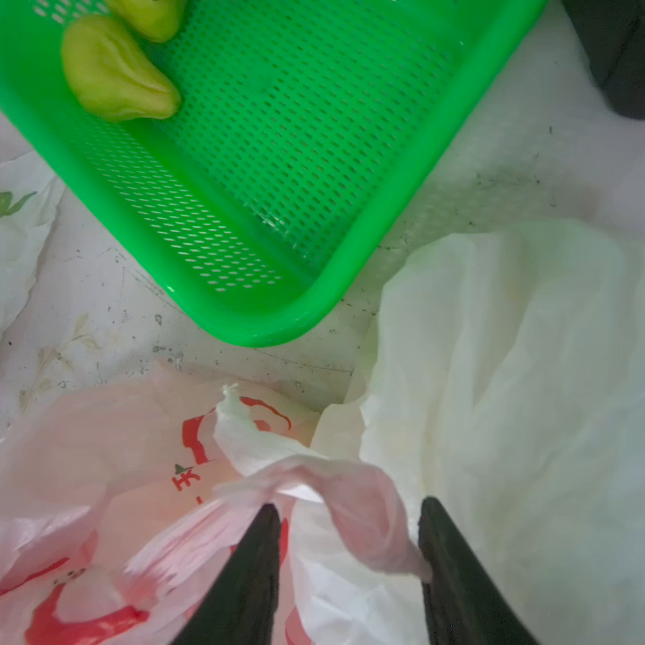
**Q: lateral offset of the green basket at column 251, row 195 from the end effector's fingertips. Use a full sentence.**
The lateral move that lines the hand up with the green basket is 8.1 centimetres left.

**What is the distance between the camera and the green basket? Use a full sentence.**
The camera sees the green basket at a depth of 30.3 centimetres.

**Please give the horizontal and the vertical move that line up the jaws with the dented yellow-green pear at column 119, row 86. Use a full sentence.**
Aiming the tool tip at the dented yellow-green pear at column 119, row 86 without moving forward requires 18.7 centimetres left and 11.3 centimetres up.

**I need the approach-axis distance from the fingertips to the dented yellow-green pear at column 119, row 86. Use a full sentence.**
Moving straight along its axis, the tool tip reaches the level of the dented yellow-green pear at column 119, row 86 after 27.7 centimetres.

